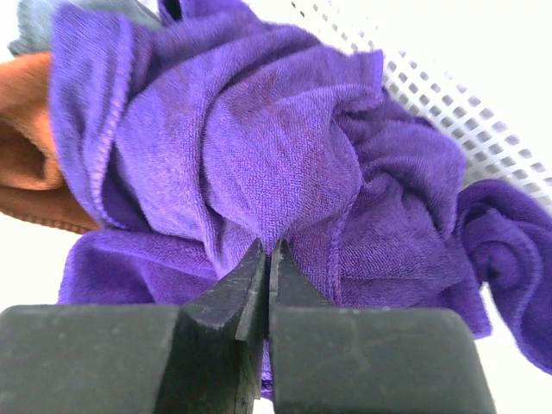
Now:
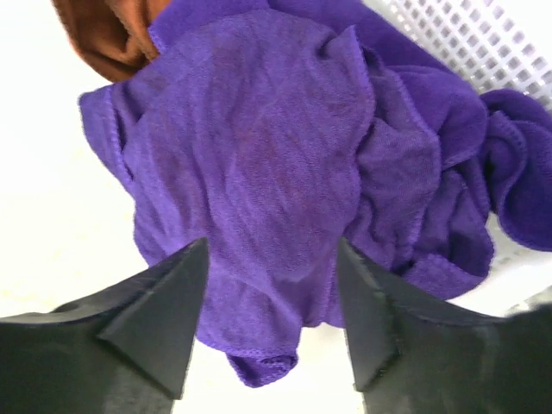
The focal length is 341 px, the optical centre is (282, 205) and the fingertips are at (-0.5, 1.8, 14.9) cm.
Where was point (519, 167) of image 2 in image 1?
[533, 279]
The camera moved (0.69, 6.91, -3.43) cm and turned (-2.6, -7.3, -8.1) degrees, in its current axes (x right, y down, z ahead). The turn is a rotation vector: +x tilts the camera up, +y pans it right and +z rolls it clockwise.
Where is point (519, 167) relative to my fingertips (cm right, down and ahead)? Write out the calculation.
Same point in image 1: (533, 279)
Lens distortion: small
With the camera's turn undone = (533, 279) rotated by (2.6, 7.3, 8.1) degrees = (590, 311)
Shift in y = 311 - 167 = 144 px
Pixels from centre = 311 - 205 = 106 px
Depth = (focal length * move down - pixels from centre * move ahead) / shift = (341 * 6.91 - 106 * (-3.43)) / 144 = (2356.31 - (-363.58)) / 144 = 2719.89 / 144 = 18.9 cm
Right of the camera ≈ 13.3 cm
Down from the camera ≈ -2.1 cm
Offset = (right, down, depth) - fingertips = (13.3, -2.1, 18.9) - (-0.5, 1.8, 14.9) = (13.8, -3.9, 4.0) cm
Between the fingers? no
